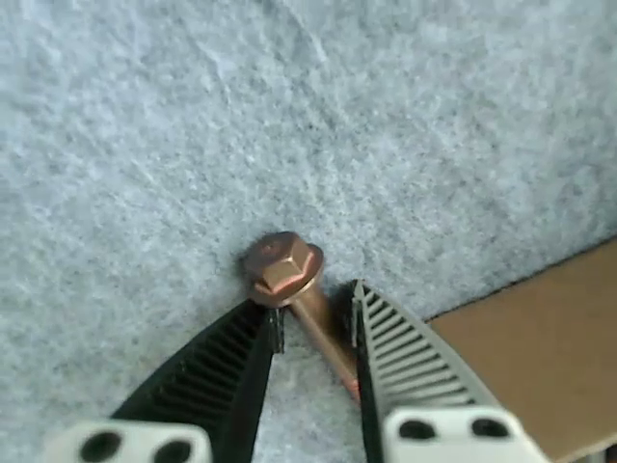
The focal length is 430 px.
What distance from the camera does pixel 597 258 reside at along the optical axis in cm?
11.4

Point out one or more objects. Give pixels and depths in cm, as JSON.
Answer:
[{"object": "copper bolt", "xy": [287, 271], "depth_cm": 10.1}]

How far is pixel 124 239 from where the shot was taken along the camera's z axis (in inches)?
4.21

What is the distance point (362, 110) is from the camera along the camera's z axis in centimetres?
9.8

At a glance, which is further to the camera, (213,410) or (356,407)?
(356,407)

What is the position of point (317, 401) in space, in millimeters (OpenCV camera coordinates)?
(3, 51, 131)

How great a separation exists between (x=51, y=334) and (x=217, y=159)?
0.07 metres

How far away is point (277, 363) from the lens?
0.12 m

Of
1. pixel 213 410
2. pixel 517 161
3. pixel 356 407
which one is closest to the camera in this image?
pixel 213 410

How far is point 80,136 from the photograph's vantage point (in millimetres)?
97

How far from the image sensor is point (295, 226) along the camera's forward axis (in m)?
0.11

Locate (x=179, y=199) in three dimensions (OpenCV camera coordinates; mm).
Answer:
(-31, -8, 104)

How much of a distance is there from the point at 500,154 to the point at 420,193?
21 mm

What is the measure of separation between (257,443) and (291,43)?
0.12 m

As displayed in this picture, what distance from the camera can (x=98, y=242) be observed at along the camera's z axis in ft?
0.35

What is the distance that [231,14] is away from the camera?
8.9 cm

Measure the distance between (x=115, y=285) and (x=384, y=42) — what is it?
0.09m
